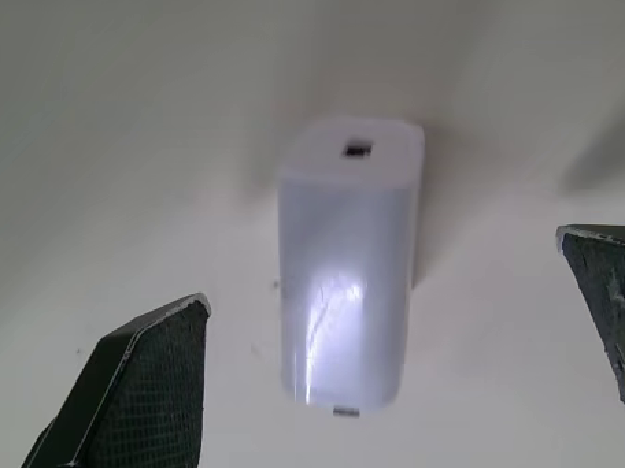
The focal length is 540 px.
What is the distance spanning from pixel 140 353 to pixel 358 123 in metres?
0.06

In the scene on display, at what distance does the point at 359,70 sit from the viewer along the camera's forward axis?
0.11 m

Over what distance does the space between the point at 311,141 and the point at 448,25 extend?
34mm

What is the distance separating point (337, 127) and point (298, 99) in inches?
0.45

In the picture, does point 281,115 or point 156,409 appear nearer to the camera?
point 156,409

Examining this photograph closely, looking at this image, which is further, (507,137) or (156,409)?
(507,137)

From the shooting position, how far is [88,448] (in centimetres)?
6.2

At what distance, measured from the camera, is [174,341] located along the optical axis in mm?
89

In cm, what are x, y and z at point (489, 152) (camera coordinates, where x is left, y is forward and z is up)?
(-3.6, 10.9, 1.7)

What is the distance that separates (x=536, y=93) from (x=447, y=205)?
2.8cm

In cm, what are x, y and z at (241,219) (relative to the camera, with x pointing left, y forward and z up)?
(1.7, 13.1, 0.3)

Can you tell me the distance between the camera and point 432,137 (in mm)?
111

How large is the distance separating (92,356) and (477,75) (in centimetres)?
8.3

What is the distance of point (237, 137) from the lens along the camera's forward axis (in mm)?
122

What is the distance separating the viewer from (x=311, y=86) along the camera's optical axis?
0.11 m

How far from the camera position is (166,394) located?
82 millimetres

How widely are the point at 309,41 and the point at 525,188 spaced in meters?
0.05

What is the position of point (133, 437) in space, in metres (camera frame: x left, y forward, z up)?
(0.023, 0.070, -0.027)

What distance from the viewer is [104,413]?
0.07m

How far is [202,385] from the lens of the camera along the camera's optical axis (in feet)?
0.32
